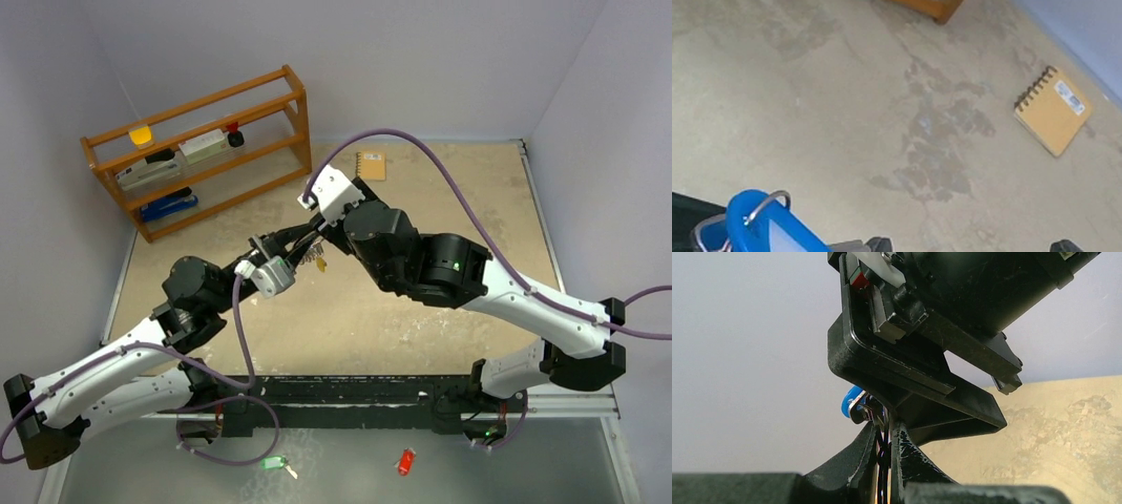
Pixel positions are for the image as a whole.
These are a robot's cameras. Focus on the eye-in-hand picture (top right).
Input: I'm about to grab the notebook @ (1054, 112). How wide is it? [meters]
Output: roughly 0.084 m
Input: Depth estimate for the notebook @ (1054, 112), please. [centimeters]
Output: I'd estimate 68.0 cm.
